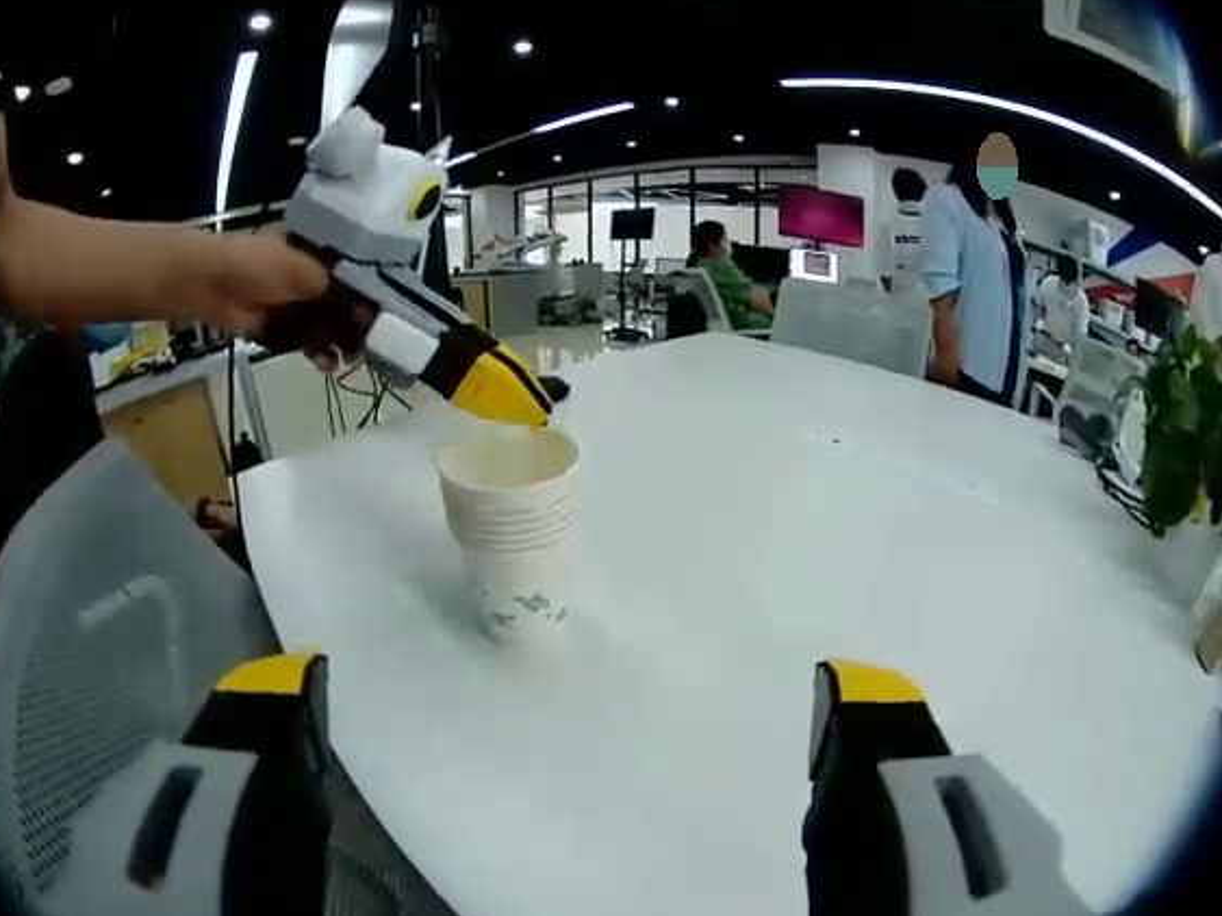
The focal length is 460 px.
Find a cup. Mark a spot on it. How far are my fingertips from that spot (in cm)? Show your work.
Where the fingertips would meet: at (605, 626), depth ≈ 12.8 cm
Cup: at (493, 506), depth ≈ 19.4 cm
Ahead = object depth - fingertip depth = 19.4 - 12.8 = 6.6 cm
Right of the fingertips ≈ -4.3 cm
Down from the fingertips ≈ -2.7 cm
Distance = √(ahead² + right² + down²) = √(6.6² + (-4.3)² + (-2.7)²) = 8.3 cm
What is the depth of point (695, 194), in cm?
470.6
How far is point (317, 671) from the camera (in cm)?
8.7
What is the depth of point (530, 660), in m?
0.25
